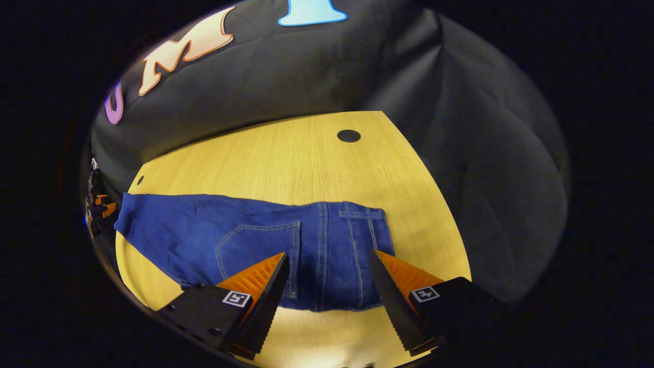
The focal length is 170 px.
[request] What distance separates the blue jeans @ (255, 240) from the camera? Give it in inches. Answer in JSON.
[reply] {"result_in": 7.7}
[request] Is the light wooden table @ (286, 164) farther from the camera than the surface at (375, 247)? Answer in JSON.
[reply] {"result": true}
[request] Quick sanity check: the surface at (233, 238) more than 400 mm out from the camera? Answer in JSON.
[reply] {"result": false}
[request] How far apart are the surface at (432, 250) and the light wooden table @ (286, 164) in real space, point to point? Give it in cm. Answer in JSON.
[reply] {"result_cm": 30.6}
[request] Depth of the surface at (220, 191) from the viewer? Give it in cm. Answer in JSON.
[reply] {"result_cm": 27.6}
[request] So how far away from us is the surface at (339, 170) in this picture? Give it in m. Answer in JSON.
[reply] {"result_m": 0.295}
